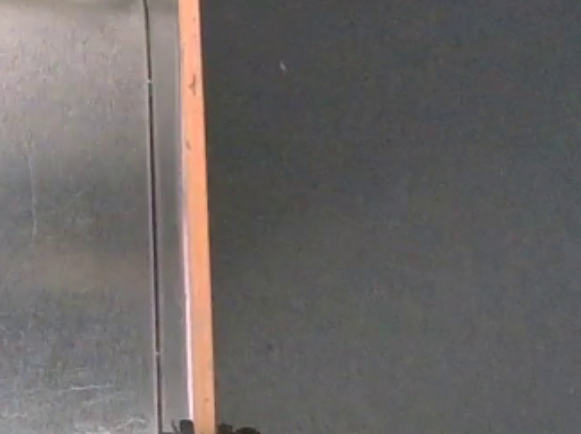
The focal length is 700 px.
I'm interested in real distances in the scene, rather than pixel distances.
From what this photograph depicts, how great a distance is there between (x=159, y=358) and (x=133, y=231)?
2.4 cm

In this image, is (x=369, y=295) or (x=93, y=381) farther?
(x=369, y=295)

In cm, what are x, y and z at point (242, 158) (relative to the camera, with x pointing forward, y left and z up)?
(14.4, 1.0, 1.2)

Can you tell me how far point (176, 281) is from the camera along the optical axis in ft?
0.420

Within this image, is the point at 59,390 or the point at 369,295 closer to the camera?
the point at 59,390

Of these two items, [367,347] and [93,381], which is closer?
[93,381]

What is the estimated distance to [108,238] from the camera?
124mm

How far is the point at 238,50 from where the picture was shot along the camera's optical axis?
0.143 m

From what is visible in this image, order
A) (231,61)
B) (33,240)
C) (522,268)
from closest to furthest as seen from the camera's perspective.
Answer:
(33,240)
(231,61)
(522,268)

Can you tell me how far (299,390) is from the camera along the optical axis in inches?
5.85

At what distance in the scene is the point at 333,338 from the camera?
0.151m

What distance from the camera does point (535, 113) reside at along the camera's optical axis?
6.44 inches

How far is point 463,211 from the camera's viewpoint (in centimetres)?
15.8

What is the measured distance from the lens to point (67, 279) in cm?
12.2

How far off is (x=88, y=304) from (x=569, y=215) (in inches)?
4.27

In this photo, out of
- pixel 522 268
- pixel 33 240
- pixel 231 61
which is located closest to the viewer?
pixel 33 240

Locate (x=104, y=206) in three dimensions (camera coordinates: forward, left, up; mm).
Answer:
(124, 34, 2)

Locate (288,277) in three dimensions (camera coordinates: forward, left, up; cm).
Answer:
(14.7, 0.1, -1.3)

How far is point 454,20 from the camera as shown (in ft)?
0.517

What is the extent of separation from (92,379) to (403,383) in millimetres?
68

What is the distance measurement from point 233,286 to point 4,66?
0.203ft

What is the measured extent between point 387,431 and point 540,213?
59 mm
